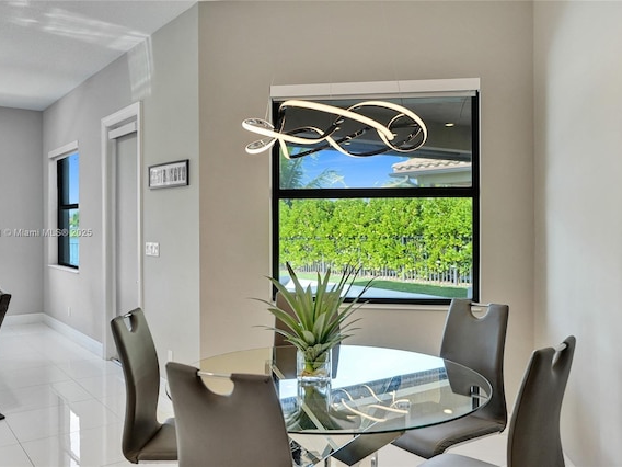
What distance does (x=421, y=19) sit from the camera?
129 inches

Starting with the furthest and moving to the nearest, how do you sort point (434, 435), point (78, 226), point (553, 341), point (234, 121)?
point (78, 226)
point (234, 121)
point (553, 341)
point (434, 435)

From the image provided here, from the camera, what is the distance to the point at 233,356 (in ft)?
8.58

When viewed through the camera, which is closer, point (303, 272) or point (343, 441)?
point (343, 441)

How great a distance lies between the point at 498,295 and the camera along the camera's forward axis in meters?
3.23

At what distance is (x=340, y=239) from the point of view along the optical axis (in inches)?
136

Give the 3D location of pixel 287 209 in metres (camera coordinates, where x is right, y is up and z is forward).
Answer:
(-0.17, 0.17, 3.51)

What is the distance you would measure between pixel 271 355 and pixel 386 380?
0.71 metres

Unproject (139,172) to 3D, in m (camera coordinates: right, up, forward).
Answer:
(-1.45, 0.52, 4.21)

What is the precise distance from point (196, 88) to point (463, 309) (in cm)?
234

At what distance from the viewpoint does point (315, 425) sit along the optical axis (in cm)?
169

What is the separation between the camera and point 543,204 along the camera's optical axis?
3.06 meters

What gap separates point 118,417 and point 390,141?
2682 mm

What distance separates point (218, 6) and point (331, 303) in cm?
250

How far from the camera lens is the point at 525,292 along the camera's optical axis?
3208 millimetres

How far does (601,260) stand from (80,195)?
5.08m

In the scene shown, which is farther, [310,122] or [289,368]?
[310,122]

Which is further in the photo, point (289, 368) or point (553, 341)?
point (553, 341)

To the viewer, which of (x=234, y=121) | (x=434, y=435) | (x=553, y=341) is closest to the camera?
(x=434, y=435)

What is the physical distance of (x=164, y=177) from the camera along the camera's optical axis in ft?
12.8

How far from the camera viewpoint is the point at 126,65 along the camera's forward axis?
4.50m

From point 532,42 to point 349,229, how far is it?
1.65 m

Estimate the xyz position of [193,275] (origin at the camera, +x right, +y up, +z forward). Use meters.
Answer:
(-0.85, -0.30, 3.60)
